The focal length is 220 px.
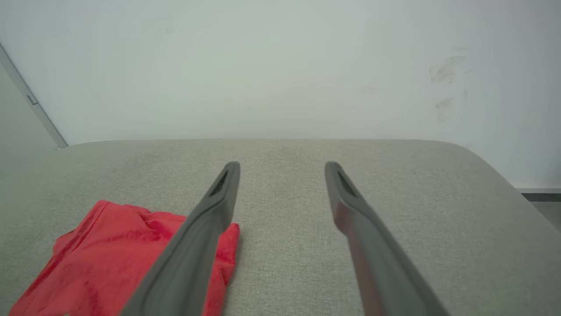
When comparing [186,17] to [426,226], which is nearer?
[426,226]

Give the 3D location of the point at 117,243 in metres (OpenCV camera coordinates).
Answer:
(-0.191, 0.104, 0.245)

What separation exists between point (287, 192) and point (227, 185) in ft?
0.847

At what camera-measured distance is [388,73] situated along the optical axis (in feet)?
1.868

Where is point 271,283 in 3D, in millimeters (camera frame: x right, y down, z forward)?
(-8, 139, 230)

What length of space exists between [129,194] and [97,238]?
0.427ft

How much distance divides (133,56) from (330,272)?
77.5 centimetres

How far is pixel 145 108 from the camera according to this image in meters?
0.731

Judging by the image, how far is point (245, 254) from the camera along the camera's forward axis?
258 mm

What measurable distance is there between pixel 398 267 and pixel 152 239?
0.940 feet

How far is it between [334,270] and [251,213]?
0.133m

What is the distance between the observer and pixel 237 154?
460 millimetres

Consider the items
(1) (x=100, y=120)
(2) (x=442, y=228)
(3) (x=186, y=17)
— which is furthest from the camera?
(1) (x=100, y=120)

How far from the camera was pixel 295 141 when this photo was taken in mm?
503

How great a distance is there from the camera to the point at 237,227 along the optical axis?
0.877ft

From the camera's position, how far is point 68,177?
438 millimetres

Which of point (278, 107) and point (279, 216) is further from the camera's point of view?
point (278, 107)

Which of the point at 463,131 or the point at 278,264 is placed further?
the point at 463,131

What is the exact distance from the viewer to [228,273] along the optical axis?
233mm

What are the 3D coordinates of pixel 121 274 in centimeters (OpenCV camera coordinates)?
(-16.5, 12.5, 21.6)

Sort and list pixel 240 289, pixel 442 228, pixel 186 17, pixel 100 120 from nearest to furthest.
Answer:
pixel 240 289 < pixel 442 228 < pixel 186 17 < pixel 100 120

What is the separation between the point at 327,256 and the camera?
0.249m

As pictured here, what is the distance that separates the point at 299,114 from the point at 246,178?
353 millimetres
